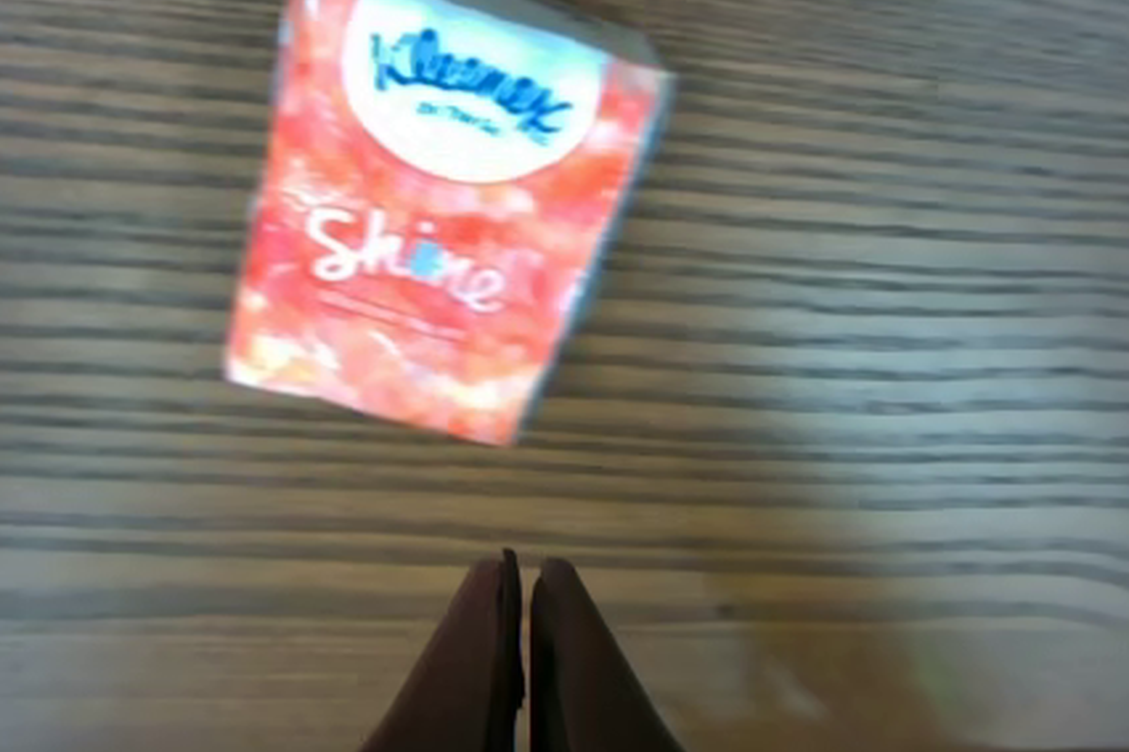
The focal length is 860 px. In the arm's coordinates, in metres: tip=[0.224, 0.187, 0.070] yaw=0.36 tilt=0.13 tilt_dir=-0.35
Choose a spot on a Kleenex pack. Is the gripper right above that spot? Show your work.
Kleenex pack: at (443, 207)
Going straight down, the gripper lands at: (492, 328)
Gap right in the image ≈ -0.007 m
Gap up in the image ≈ 0.022 m
Image right, in the arm's axes = (cos(yaw), sin(yaw)) = (cos(0.36), sin(0.36)) = (0.936, 0.352)
Image up, in the arm's axes = (-sin(yaw), cos(yaw)) = (-0.352, 0.936)
Move = gap right · image right + gap up · image up = -0.007 · (0.936, 0.352) + 0.022 · (-0.352, 0.936) = (-0.014, 0.018) m
Target = tip + move = (0.224, 0.187) + (-0.014, 0.018) = (0.210, 0.205) m
Distance to move = √((-0.014)² + 0.018²) = 0.023 m
Lined up (within 0.02 m)? 0.023 ≥ 0.02, so no
